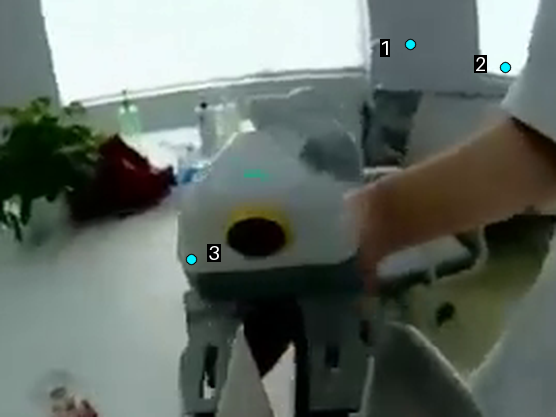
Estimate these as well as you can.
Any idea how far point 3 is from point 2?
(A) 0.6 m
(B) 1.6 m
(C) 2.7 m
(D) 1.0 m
(C)
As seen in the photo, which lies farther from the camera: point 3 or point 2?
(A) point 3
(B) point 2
(B)
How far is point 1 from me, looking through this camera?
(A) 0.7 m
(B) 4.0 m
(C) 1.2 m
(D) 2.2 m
(D)
